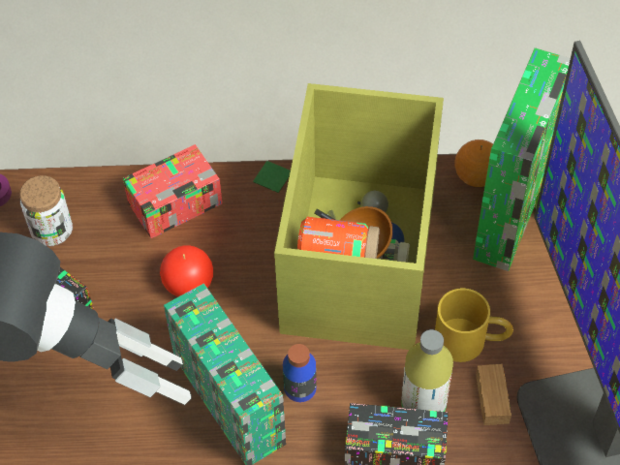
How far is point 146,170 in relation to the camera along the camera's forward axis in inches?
79.98

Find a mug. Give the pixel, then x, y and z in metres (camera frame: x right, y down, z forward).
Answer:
[467,318], at (0.233, 0.127, 1.946)

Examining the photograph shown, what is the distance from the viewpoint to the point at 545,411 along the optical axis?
1860 millimetres

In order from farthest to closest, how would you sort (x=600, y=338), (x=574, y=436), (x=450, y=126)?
(x=450, y=126)
(x=574, y=436)
(x=600, y=338)

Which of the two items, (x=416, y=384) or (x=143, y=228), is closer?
(x=416, y=384)

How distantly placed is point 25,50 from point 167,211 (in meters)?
1.309

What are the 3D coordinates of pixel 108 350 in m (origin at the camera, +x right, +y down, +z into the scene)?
(-0.243, 0.142, 1.581)

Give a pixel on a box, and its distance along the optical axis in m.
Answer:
(519,159), 1.776 m

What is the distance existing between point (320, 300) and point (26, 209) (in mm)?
473

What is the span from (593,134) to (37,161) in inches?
66.76

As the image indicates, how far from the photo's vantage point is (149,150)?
2.992 m

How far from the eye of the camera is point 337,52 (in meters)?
3.149

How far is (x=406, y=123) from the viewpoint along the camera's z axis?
1.955 metres

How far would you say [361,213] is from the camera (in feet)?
6.197

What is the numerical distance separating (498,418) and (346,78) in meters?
1.417

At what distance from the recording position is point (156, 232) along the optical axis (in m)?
2.039

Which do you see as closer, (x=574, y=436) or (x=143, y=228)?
(x=574, y=436)

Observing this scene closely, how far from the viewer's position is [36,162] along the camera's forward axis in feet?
9.771

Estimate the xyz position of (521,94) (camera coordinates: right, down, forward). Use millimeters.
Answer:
(295, -193, 1832)
